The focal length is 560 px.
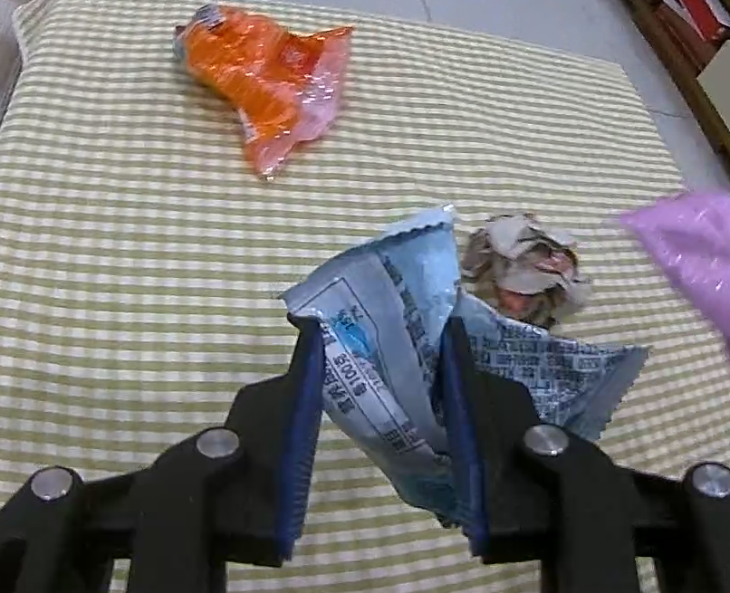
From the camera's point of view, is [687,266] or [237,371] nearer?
[687,266]

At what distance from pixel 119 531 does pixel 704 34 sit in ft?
5.449

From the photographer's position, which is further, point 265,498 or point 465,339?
point 465,339

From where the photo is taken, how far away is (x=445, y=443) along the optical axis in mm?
115

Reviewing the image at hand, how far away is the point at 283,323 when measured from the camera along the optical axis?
11.29 inches

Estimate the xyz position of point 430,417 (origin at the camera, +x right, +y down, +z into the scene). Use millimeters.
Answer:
(14, 26, 116)

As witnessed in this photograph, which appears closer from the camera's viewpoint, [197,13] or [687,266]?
[687,266]

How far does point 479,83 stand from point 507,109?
0.108 feet

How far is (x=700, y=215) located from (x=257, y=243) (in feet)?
0.728

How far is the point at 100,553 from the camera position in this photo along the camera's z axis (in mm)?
73

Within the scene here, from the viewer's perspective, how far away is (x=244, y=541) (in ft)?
0.235

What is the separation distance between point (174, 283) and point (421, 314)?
0.197 m

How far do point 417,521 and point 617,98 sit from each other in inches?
16.74

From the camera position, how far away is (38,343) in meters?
0.241

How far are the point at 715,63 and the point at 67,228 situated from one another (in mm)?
1569

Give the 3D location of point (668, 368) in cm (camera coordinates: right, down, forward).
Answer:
(20.3, 5.6, 33.8)

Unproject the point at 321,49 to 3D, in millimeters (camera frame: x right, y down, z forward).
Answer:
(-29, -161, 340)

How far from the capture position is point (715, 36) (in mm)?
1169

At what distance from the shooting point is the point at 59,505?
69mm

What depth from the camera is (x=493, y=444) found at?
82 millimetres

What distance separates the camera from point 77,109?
0.308 metres

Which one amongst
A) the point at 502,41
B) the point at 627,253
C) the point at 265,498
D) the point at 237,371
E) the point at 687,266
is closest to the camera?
the point at 265,498

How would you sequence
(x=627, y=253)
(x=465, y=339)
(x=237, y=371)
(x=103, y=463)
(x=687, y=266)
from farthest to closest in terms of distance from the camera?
(x=627, y=253)
(x=237, y=371)
(x=103, y=463)
(x=687, y=266)
(x=465, y=339)
